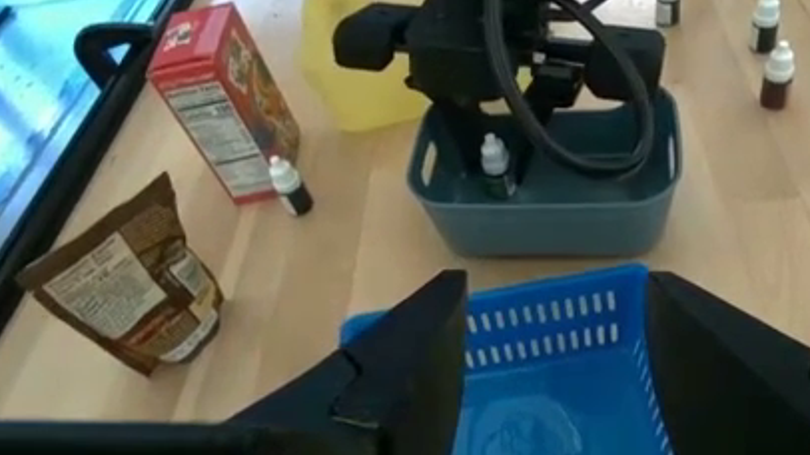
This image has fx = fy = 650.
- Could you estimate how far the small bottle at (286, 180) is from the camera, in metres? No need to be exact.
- About 0.43 m.
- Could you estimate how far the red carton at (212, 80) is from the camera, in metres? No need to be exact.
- About 0.39 m.
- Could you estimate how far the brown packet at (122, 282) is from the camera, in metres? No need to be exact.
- About 0.34 m.
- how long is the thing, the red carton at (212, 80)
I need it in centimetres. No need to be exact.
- About 14 cm.
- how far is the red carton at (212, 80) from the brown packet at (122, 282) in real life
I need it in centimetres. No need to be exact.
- About 13 cm.
